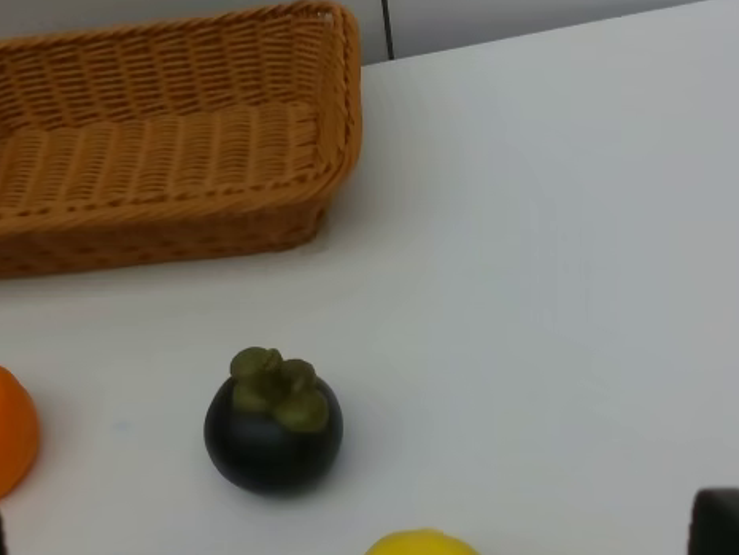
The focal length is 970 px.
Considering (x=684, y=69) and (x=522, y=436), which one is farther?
(x=684, y=69)

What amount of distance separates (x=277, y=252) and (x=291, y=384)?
0.158 m

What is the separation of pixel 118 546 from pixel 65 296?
0.174m

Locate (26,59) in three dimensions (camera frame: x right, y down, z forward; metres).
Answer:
(-0.230, -0.146, 0.647)

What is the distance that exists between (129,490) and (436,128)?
1.011ft

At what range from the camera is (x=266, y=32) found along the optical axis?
0.648 meters

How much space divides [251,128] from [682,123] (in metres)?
0.275

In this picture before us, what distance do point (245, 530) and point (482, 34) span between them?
44.8 cm

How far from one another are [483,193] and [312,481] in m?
0.218

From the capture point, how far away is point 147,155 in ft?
2.139

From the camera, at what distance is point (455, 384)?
478 millimetres

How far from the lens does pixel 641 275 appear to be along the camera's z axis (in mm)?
518

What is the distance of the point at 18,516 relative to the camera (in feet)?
1.460

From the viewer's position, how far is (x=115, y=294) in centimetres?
54.6

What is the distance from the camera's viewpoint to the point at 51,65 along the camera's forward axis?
651 millimetres

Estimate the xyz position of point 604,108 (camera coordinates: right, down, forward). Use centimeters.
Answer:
(14.8, -10.6, 62.4)

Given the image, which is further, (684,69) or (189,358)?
(684,69)

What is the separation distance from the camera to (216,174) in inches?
24.64

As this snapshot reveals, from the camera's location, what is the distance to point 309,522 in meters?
0.429

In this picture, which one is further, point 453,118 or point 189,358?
point 453,118

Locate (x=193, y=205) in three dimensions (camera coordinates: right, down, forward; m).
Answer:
(-0.091, -0.037, 0.499)
